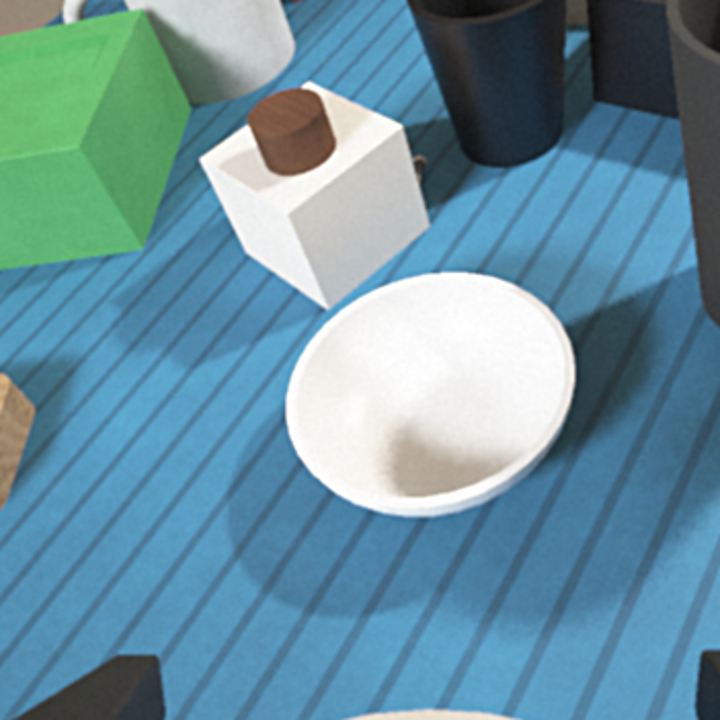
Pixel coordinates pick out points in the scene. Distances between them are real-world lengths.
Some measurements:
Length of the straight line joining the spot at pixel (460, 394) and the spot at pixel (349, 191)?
91 mm
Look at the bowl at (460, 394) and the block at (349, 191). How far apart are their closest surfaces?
34 mm
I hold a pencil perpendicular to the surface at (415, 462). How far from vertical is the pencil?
0°
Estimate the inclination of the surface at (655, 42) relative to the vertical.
0°
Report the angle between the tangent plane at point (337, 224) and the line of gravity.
0°
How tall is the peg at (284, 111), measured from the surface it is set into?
19 mm
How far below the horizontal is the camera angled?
47°
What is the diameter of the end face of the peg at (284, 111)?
30 mm
